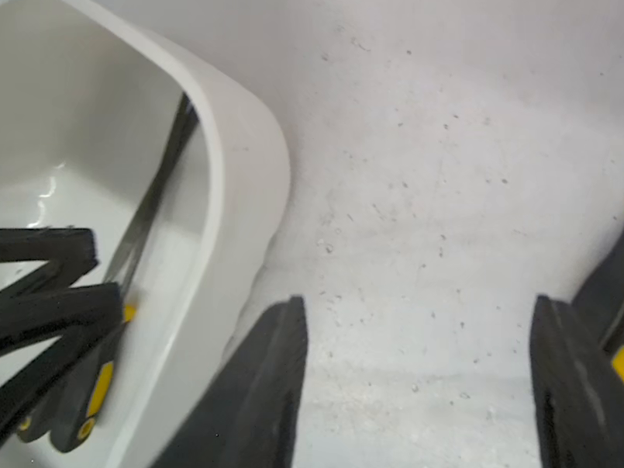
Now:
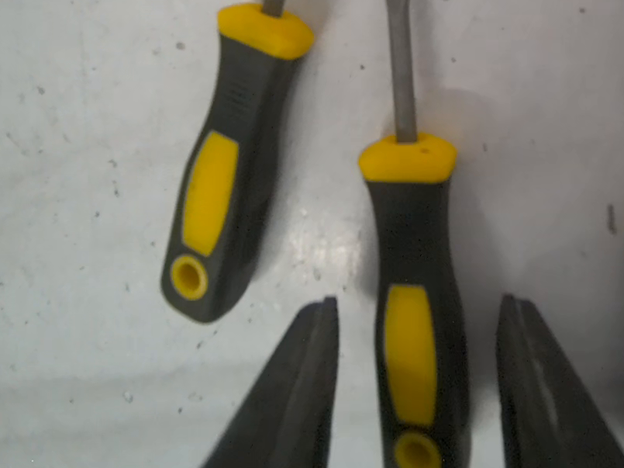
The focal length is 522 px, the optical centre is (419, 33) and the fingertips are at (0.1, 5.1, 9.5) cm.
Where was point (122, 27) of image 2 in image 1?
[470, 162]
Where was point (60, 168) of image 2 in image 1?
[405, 233]
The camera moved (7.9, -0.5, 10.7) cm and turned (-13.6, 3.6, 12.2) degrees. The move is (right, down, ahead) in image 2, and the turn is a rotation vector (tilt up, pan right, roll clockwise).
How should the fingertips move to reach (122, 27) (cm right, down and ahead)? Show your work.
Match in image 1: (470, 162)
Lens distortion: small
Without the rotation = (470, 162) rotated by (13.6, -3.6, -12.2) degrees = (449, 26)
Disparity in x = 449 - 122 = 327 px
Pixels from centre = 449 - 419 = 30 px
Depth = (focal length * move right - pixels from centre * move ahead) / disparity = (522 * 7.9 - 30 * 10.7) / 327 = (4123.8 - 321) / 327 = 3802.8 / 327 = 11.6 cm
Right of the camera = (x - centre x) * depth / focal length = (122 - 419) * 11.6 / 522 = -6.6 cm
Down from the camera = (y - centre y) * depth / focal length = (27 - 33) * 11.6 / 522 = -0.1 cm
Offset = (right, down, depth) - fingertips = (-6.6, -0.1, 11.6) - (0.1, 5.1, 9.5) = (-6.7, -5.2, 2.1) cm
Is that point where the fingertips would close? no
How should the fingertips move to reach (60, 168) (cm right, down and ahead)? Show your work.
Match in image 1: (405, 233)
Lens distortion: small
Without the rotation = (405, 233) rotated by (13.6, -3.6, -12.2) degrees = (401, 103)
Disparity in x = 401 - 60 = 341 px
Pixels from centre = 401 - 419 = -18 px
Depth = (focal length * move right - pixels from centre * move ahead) / disparity = (522 * 7.9 - (-18) * 10.7) / 341 = (4123.8 - (-192.6)) / 341 = 4316.4 / 341 = 12.7 cm
Right of the camera ~ -8.8 cm
Down from the camera ~ 3.1 cm
Offset = (right, down, depth) - fingertips = (-8.8, 3.1, 12.7) - (0.1, 5.1, 9.5) = (-8.9, -2.0, 3.2) cm
Is that point where the fingertips would close? no
